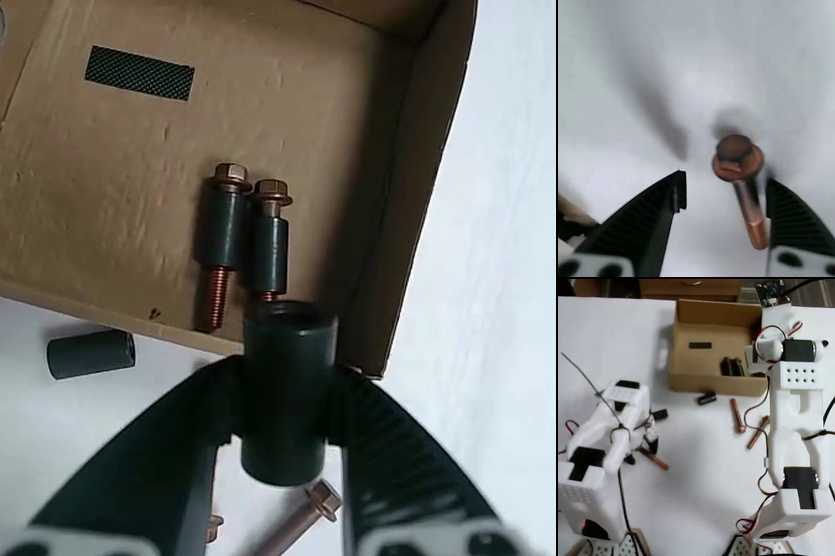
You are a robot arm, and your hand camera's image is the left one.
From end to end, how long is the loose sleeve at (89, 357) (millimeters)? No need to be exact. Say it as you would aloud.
Thirty-six millimetres.
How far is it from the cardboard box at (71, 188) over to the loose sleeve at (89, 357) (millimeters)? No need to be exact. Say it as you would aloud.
Eighty-one millimetres.
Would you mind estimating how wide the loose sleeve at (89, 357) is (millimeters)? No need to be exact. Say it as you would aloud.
Seventeen millimetres.
